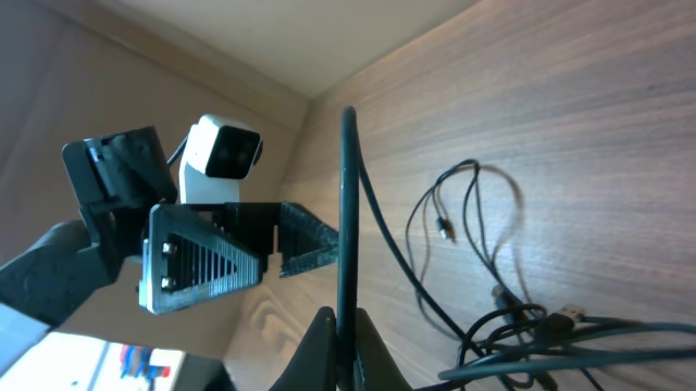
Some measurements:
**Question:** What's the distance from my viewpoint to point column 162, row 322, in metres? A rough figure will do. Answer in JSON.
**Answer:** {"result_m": 0.88}

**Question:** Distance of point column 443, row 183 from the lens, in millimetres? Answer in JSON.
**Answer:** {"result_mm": 471}

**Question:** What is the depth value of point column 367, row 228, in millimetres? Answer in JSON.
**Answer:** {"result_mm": 589}

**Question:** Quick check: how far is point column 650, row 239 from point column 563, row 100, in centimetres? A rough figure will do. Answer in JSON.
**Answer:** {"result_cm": 17}

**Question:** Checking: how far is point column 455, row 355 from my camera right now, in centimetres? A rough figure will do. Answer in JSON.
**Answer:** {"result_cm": 37}

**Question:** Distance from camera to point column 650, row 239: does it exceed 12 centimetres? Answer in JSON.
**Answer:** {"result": true}

